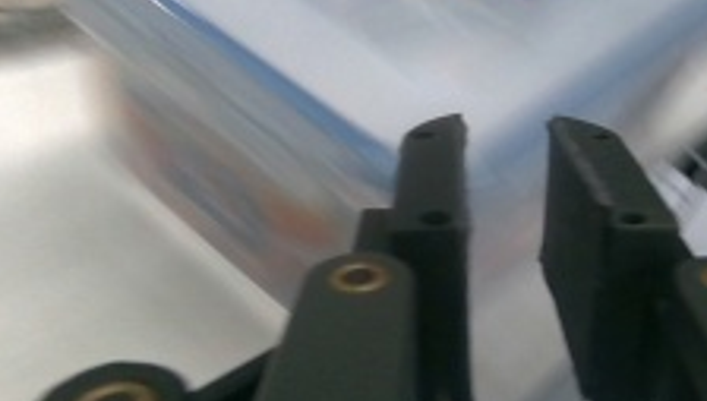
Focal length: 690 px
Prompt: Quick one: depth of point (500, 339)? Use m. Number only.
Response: 0.405

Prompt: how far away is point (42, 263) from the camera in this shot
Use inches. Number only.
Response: 16.3

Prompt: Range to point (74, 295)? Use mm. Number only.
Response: 401

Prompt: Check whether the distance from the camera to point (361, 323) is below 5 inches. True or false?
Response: True

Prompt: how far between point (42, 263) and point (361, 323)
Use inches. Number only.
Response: 15.2

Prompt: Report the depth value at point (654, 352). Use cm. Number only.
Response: 7.9

